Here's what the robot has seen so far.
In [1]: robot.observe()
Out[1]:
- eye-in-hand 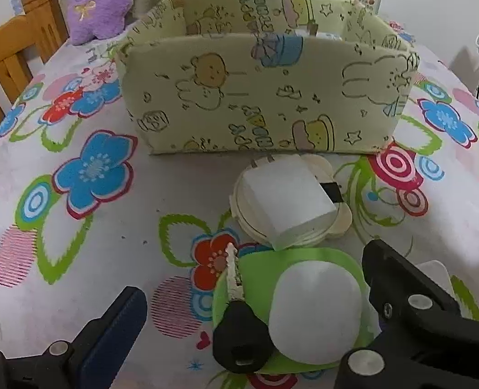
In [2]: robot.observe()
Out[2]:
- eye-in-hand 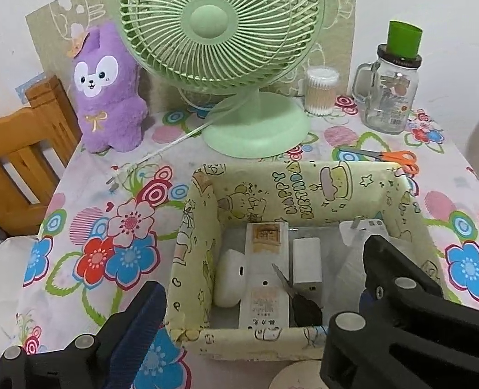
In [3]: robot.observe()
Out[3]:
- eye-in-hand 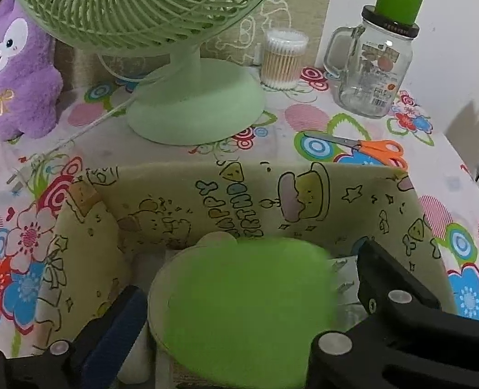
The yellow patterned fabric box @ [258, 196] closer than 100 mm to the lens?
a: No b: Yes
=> a
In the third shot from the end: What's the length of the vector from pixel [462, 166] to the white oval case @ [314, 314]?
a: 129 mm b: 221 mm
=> b
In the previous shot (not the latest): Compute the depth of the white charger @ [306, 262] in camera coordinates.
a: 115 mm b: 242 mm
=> b
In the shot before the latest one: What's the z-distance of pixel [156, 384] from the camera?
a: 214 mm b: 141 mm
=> a
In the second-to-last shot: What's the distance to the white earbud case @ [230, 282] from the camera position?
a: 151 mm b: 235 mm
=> b
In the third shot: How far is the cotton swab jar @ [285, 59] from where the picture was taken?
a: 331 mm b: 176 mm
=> a
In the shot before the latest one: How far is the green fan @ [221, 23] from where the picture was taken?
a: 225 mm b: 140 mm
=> a
